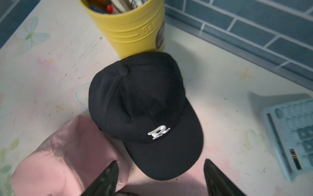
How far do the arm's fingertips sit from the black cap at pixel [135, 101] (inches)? 3.9 in in a straight line.
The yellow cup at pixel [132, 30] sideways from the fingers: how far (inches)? 1.5 in to the left, roughly.
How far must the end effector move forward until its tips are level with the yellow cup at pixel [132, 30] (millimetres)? That'd be 113 mm.
